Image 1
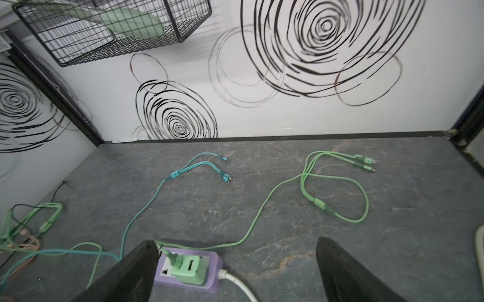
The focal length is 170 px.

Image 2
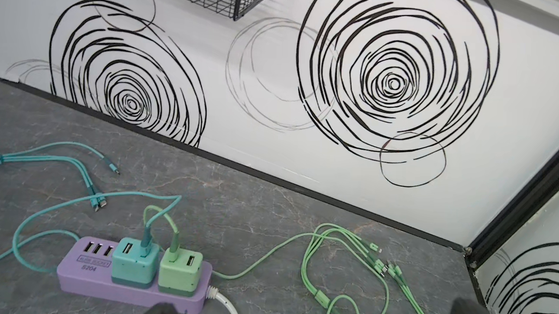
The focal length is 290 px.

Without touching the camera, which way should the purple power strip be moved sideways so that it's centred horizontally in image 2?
Right
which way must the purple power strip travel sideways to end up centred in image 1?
Right
